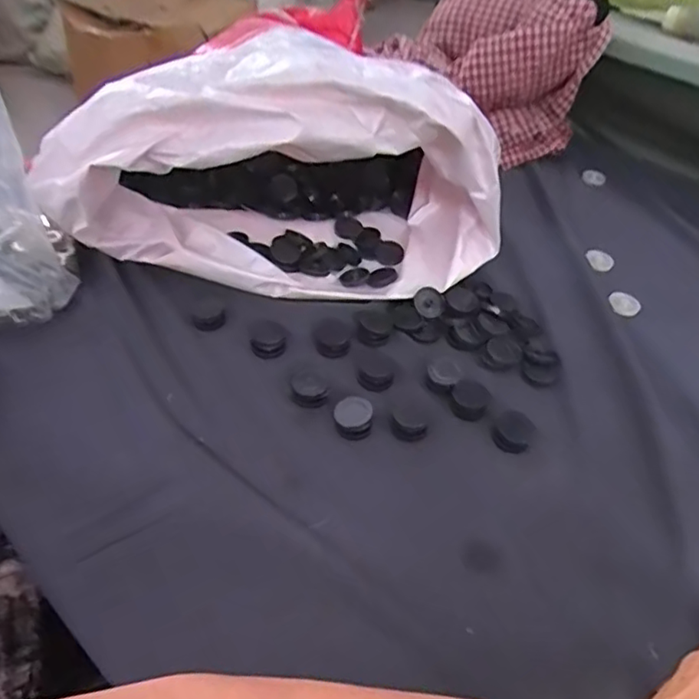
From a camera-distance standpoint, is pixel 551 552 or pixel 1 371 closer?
pixel 551 552

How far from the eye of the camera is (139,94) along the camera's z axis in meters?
0.529

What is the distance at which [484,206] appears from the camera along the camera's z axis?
63.1 cm

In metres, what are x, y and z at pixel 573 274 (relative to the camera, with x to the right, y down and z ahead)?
(0.258, -0.086, 0.692)

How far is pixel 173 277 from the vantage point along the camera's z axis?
1.953ft

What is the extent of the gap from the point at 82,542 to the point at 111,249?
0.269 m

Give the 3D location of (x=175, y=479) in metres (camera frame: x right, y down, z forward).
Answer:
(-0.136, 0.102, 0.470)

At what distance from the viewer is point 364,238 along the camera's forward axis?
2.326ft

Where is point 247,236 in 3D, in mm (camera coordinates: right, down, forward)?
(-114, -126, 668)

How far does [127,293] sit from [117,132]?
0.145m

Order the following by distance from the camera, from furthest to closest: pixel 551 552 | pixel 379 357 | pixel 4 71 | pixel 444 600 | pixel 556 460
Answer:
pixel 4 71, pixel 379 357, pixel 556 460, pixel 551 552, pixel 444 600

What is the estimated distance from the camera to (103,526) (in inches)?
16.76

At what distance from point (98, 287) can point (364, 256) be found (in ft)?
0.953

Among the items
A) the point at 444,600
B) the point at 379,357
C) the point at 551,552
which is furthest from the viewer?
the point at 379,357

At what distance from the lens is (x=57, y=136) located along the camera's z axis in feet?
1.849

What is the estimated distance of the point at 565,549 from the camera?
0.461 m

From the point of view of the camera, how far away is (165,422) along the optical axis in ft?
1.640

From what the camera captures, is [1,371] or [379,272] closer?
[1,371]

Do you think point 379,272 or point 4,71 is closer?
point 379,272

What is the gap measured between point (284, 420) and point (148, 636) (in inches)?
7.42

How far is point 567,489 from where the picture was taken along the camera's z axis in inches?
19.34

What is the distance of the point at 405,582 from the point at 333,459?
4.36 inches

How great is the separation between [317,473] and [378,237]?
1.108 ft
